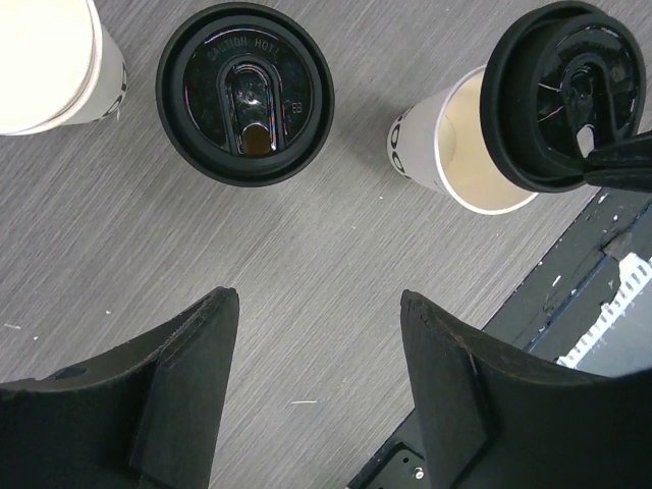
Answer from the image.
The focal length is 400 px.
### How far do the fingertips need to slide left or right to match up with the cup seen at (435, 142)? Answer in a sentence.
Measured left/right from the fingertips, the cup seen at (435, 142) sits 2.6 inches to the right.

### How much does the wrist need to advance for the fingertips to be even with the cup seen at (435, 142)? Answer in a sentence.
The cup seen at (435, 142) lies ahead of the gripper tips, along the gripper axis, by 4.3 inches.

### Give me the range from the camera to the black lid seen at (246, 92). Answer in a sentence.
The depth of the black lid seen at (246, 92) is 7.5 inches.

### L/R offset to the black lid seen at (246, 92) from the tips? Answer in a sentence.
The horizontal offset in the image from the tool tip to the black lid seen at (246, 92) is 1.4 inches to the left.

